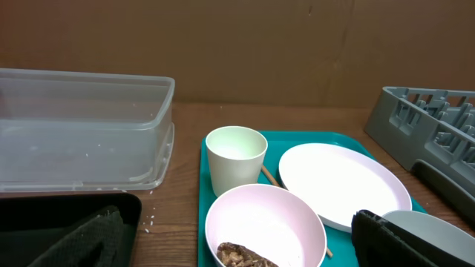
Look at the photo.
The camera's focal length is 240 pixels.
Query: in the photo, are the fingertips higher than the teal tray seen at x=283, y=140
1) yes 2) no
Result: 2
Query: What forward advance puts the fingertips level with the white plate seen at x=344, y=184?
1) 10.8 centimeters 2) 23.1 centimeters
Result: 2
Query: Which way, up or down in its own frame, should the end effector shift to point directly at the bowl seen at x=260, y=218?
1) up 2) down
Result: 2
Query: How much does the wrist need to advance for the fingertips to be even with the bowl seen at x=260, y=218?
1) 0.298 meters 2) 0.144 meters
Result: 2
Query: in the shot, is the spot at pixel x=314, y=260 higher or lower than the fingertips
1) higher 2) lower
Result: 2
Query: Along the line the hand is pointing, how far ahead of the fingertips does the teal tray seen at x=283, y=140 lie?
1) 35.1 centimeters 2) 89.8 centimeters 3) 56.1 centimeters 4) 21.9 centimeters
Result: 1
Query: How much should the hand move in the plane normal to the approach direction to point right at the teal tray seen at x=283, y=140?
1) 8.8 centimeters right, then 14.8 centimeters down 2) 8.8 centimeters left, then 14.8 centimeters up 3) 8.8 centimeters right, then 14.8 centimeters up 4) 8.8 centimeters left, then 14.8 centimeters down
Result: 1
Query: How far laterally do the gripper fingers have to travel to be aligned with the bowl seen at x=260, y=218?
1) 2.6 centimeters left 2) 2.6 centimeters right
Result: 2
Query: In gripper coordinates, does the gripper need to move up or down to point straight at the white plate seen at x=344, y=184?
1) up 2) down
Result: 2
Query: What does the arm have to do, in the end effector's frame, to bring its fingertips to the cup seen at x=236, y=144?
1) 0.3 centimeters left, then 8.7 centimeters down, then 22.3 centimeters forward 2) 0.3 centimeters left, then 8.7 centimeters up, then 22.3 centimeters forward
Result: 1
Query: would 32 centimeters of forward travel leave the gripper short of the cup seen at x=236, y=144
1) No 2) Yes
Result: 1
